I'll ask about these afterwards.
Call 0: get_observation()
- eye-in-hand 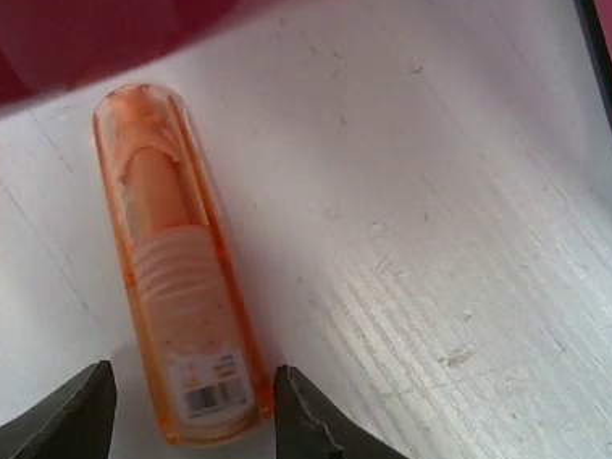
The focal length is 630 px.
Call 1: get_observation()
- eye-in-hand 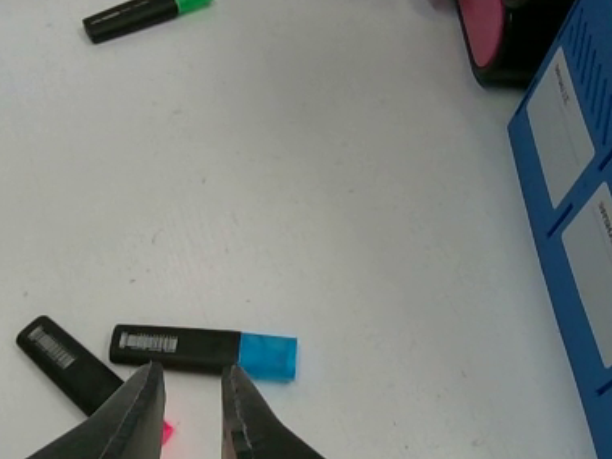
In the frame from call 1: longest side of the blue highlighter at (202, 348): 0.106 meters
